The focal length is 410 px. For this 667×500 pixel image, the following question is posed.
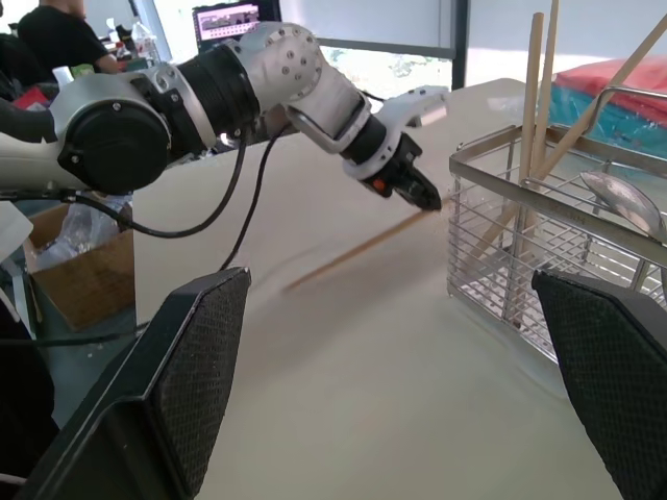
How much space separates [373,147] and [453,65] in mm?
897

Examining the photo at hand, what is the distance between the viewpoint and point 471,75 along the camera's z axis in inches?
42.76

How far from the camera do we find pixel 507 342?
12.93 inches

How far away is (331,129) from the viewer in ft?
1.20

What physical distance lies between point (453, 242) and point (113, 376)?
0.32 m

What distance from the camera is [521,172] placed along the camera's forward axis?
0.30 m

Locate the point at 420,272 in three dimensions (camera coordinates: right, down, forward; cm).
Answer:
(9.1, 2.2, 40.8)

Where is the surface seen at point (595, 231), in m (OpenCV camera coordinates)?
(0.143, -0.010, 0.218)

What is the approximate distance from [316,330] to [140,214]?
353 millimetres

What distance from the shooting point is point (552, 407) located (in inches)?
11.04

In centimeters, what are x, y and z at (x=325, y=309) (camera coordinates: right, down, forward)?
(-0.3, 5.6, 38.6)

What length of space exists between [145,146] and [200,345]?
0.24 m

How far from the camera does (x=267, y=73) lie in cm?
31.5

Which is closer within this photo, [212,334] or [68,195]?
[212,334]

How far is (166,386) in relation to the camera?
0.196 feet

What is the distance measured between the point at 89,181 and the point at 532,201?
11.43 inches

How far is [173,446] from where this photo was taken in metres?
0.06

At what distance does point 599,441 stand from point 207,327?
7.6cm

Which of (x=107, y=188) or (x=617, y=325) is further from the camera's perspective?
(x=107, y=188)

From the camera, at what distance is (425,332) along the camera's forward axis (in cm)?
35.0

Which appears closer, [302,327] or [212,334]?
[212,334]

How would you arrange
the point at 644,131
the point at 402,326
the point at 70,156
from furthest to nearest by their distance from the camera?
the point at 644,131 > the point at 402,326 > the point at 70,156

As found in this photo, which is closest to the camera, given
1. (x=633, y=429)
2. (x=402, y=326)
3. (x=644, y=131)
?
(x=633, y=429)
